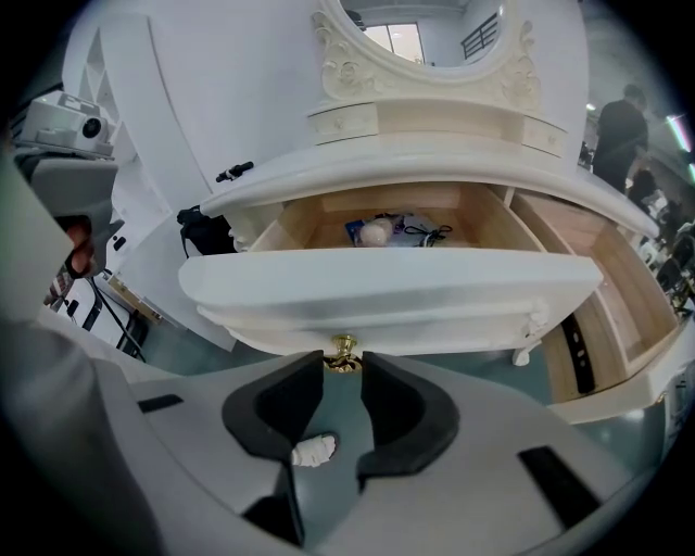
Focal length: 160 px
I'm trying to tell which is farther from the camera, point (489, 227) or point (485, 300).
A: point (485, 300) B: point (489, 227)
B
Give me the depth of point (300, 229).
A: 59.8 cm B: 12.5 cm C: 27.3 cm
C
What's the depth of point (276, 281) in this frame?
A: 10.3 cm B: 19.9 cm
A
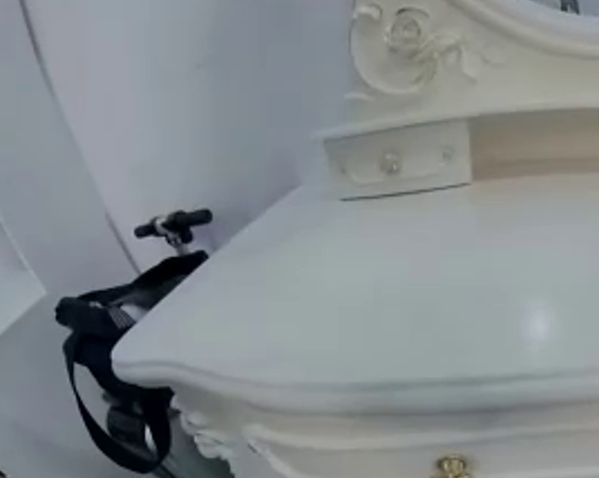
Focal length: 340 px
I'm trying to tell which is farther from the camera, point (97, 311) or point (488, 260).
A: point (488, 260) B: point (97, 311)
B
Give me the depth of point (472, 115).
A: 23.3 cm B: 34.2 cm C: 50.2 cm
B
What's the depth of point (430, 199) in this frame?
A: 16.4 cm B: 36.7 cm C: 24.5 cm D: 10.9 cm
B
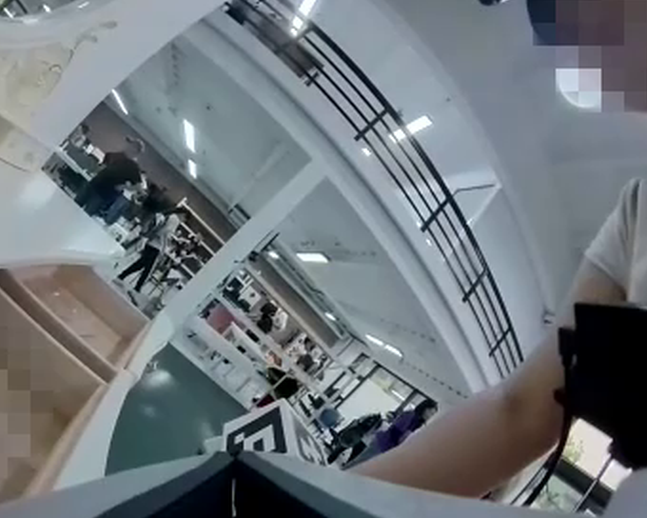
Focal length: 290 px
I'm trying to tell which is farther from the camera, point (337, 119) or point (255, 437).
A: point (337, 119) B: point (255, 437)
A
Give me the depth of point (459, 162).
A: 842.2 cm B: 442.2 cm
B
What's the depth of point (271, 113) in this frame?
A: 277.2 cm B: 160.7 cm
A
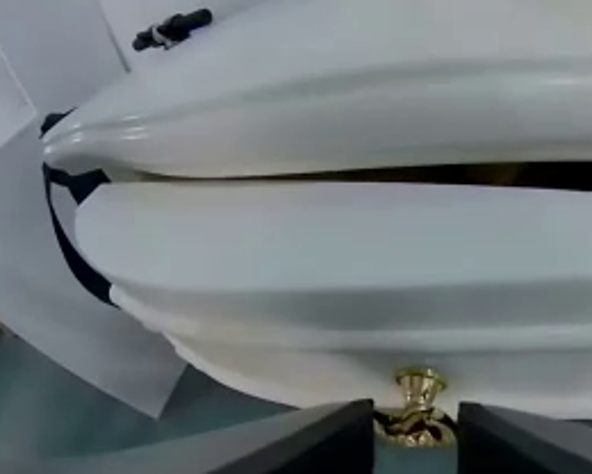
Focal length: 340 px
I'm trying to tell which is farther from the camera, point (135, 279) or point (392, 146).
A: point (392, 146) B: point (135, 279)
B
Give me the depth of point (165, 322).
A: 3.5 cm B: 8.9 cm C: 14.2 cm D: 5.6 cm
C
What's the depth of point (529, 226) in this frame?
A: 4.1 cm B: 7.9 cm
B
